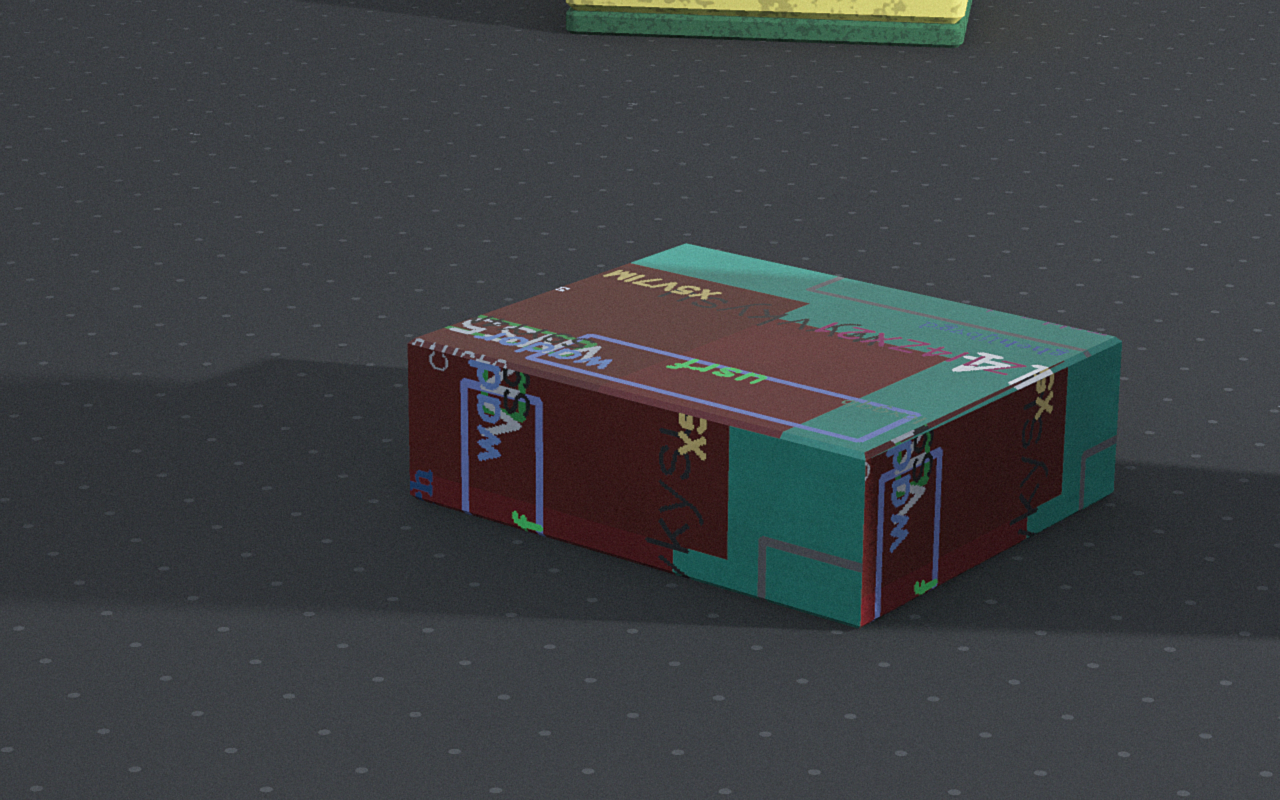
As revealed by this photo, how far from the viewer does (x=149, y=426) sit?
52.7 cm

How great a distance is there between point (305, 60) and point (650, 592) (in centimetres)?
35.8

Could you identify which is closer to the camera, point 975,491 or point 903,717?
point 903,717

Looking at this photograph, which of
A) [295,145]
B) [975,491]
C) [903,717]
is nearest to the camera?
[903,717]

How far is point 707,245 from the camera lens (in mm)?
633

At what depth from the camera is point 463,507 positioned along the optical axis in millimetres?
489

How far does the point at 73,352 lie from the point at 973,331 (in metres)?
0.168

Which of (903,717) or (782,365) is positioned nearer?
(903,717)

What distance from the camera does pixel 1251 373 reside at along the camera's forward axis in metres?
0.558

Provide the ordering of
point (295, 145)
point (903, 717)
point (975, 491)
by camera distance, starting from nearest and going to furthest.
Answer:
point (903, 717) → point (975, 491) → point (295, 145)

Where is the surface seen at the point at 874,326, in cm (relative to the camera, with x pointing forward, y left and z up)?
(49.4, -3.6, 1.1)

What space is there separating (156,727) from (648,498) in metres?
0.086

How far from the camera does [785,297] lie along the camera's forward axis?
20.03 inches

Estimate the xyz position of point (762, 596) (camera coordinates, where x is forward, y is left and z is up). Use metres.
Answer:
(0.456, -0.017, -0.028)

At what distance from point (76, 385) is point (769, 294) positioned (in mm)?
124

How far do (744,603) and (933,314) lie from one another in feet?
0.226

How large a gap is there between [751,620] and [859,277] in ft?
0.569

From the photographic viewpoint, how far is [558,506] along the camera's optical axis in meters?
0.476

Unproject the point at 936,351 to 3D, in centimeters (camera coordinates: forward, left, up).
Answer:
(48.3, -4.5, 0.7)

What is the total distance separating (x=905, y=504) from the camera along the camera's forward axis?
0.449 meters

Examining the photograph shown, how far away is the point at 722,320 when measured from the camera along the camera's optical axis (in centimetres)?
49.7

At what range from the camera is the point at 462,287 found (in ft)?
1.984
